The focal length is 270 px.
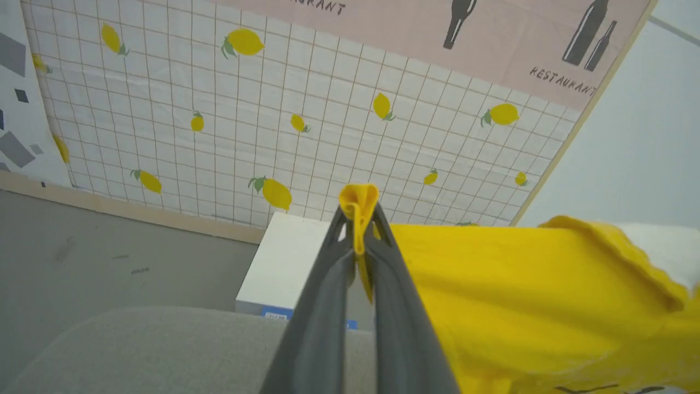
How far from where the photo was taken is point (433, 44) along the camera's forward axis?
1.830 ft

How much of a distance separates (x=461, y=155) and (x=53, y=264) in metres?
1.07

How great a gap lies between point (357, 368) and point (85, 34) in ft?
2.66

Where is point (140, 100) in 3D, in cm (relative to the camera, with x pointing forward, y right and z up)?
(61.5, -48.7, 20.1)

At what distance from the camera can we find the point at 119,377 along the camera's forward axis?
0.22m

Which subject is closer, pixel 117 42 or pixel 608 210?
pixel 117 42

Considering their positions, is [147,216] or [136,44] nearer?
[136,44]

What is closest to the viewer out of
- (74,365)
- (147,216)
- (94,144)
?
(74,365)

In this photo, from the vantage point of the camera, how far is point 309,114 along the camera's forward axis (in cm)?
63.2

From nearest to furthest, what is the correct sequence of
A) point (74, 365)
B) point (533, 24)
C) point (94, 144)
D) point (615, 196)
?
1. point (74, 365)
2. point (533, 24)
3. point (94, 144)
4. point (615, 196)

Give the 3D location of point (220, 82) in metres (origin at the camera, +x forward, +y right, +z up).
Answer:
(0.595, -0.284, 0.234)

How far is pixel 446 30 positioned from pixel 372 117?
0.23 m

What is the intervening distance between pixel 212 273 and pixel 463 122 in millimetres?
765

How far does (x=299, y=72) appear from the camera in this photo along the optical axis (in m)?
0.58

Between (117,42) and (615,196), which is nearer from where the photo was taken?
(117,42)

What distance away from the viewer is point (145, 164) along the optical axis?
2.305 ft

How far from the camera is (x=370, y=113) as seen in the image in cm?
63.0

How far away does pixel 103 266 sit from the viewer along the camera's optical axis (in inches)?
26.45

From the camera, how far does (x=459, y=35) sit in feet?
1.80

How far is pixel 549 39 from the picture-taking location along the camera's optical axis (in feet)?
1.80

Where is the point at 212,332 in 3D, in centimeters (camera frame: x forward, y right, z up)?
(27.1, -13.9, -15.0)

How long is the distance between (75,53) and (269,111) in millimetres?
438

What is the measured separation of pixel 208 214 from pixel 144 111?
313 mm
